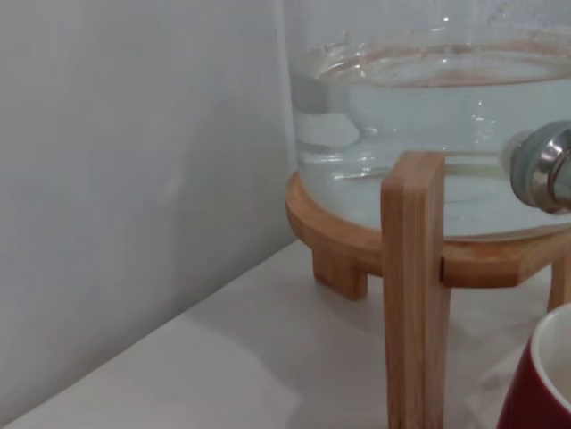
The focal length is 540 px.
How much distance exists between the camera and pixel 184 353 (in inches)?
12.39

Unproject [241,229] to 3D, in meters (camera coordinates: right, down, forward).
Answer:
(-0.027, 0.009, 0.385)

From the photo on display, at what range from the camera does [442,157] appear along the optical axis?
180mm

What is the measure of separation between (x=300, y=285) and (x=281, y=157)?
0.314 feet

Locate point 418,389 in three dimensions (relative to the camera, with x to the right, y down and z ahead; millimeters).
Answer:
(49, 61, 194)

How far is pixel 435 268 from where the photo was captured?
190 mm

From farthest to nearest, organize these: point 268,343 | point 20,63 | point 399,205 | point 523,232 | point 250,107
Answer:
point 250,107, point 268,343, point 20,63, point 523,232, point 399,205

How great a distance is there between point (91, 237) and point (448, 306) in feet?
0.620

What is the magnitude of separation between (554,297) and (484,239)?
12.1cm

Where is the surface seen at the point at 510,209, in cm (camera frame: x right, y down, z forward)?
(8.4, -0.3, 19.8)

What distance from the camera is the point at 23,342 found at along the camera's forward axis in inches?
11.27

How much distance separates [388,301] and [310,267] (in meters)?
0.202

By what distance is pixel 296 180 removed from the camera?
0.273m

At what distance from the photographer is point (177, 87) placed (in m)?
0.312

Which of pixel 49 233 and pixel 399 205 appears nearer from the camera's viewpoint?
pixel 399 205

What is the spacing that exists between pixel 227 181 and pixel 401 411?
0.204 metres

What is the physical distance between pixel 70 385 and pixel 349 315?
16.5 cm

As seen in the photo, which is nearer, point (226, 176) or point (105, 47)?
point (105, 47)

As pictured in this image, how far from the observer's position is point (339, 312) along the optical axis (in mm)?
338

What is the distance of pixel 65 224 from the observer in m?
0.285

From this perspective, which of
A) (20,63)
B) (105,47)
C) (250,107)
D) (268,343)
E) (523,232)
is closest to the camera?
(523,232)

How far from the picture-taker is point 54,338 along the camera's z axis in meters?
0.299

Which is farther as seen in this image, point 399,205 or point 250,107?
point 250,107
